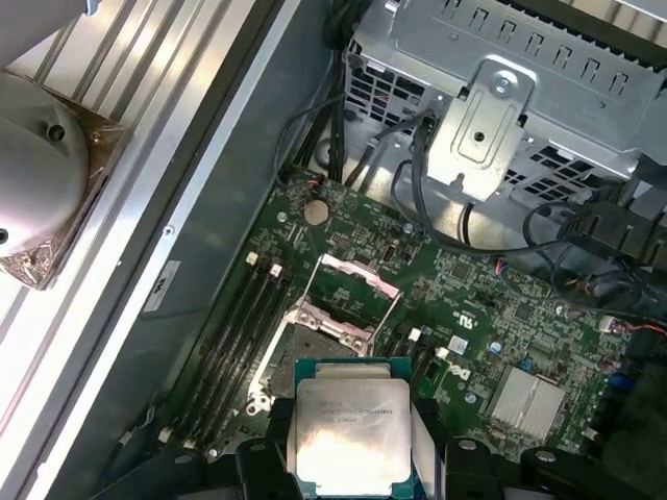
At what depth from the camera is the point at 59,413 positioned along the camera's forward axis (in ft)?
0.576

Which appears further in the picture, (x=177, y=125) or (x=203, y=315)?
(x=177, y=125)

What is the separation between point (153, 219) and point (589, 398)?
335 mm

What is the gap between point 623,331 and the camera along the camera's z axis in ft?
1.053

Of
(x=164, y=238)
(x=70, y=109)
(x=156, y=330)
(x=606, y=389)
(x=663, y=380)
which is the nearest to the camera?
(x=164, y=238)

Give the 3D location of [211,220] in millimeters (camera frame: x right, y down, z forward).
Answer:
(-70, -20, 240)

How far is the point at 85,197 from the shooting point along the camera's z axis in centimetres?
35.0

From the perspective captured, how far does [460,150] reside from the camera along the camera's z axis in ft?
0.820

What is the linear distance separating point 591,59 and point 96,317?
0.311 meters

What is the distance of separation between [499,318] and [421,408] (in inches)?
8.07

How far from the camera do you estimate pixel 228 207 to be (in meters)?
0.258

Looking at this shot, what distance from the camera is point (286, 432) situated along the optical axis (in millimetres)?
127

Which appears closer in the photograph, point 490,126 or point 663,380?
point 490,126

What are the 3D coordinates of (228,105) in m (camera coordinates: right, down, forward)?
(-0.046, -0.067, 0.185)

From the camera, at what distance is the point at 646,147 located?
0.796 feet

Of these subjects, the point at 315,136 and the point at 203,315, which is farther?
the point at 315,136

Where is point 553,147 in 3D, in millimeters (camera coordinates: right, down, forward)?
(139, -67, 257)

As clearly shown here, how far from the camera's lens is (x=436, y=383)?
29.5 cm

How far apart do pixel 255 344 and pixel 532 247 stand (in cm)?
22.3

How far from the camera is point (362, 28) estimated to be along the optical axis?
0.850ft

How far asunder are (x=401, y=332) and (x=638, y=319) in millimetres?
186

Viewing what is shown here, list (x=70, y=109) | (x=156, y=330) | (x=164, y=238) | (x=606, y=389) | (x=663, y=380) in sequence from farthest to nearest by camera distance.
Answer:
(x=70, y=109)
(x=606, y=389)
(x=663, y=380)
(x=156, y=330)
(x=164, y=238)

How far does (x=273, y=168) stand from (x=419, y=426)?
0.225 m
